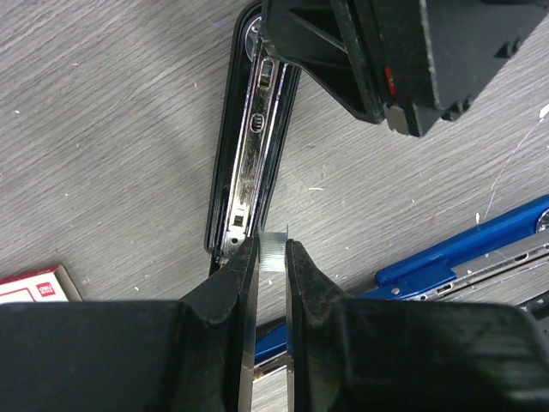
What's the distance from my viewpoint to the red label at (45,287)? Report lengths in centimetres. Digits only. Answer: 21.7
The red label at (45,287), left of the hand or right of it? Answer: left
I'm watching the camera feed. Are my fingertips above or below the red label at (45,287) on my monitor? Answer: above
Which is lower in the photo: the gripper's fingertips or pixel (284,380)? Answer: pixel (284,380)
